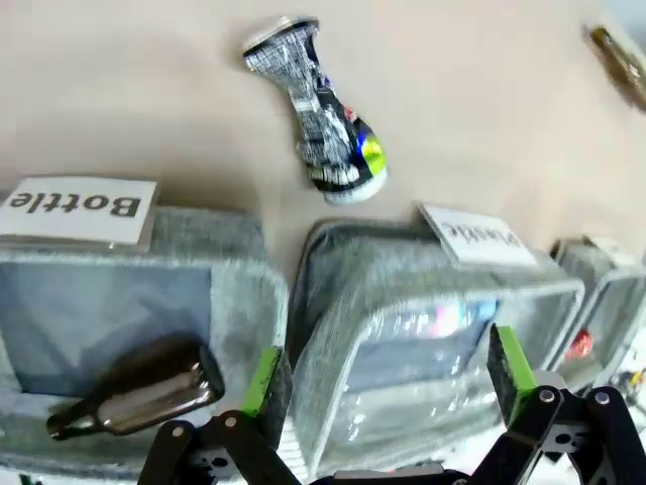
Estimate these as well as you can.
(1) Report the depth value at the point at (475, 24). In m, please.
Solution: 0.273m.
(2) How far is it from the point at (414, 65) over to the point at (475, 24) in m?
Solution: 0.084m.
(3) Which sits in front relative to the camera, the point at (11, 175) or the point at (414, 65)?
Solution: The point at (11, 175).
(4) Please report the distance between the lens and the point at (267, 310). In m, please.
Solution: 0.250m.
